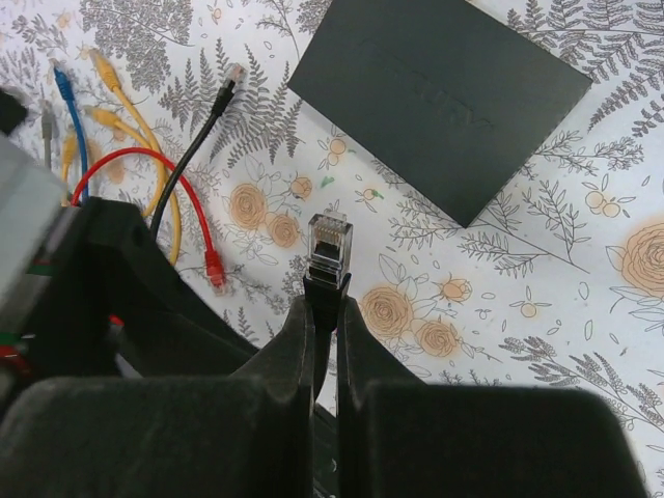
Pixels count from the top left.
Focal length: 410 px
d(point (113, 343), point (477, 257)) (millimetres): 215
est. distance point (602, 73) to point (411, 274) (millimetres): 162
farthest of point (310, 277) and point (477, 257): point (477, 257)
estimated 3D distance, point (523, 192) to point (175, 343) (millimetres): 213
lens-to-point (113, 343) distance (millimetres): 174
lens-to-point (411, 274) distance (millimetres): 291
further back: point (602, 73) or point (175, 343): point (602, 73)
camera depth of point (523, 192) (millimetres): 249
